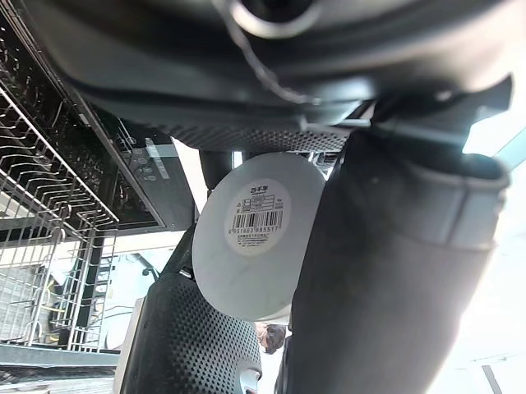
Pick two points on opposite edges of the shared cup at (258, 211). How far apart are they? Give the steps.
Real size ≈ 5.9 cm
Opposite edges: (229, 315), (275, 152)
Size in pixels = √((275 − 229)² + (315 − 152)²) = 169 px
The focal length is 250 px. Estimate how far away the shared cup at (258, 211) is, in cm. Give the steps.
Distance from the camera = focal length × real size ÷ size in pixels = 250 × 5.9 ÷ 169 = 8.7 cm
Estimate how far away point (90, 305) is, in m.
0.564
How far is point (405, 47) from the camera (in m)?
0.037
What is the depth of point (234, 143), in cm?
8.4
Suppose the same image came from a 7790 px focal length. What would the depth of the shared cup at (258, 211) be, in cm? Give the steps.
Distance from the camera = focal length × real size ÷ size in pixels = 7790 × 5.9 ÷ 169 = 272.0 cm
